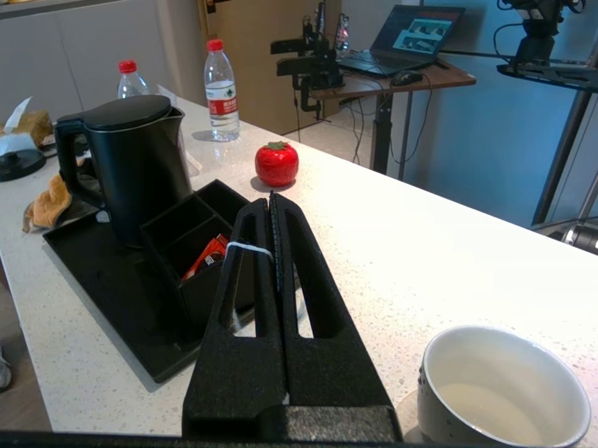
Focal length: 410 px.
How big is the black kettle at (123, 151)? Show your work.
Real span ≈ 20.9 cm
Opposite edges: (116, 100), (136, 246)
Span in pixels = sqrt((136 - 116)^2 + (246 - 100)^2) = 147 px
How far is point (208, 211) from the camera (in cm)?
51.9
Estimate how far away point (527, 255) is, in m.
0.481
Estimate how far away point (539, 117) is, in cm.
124.4
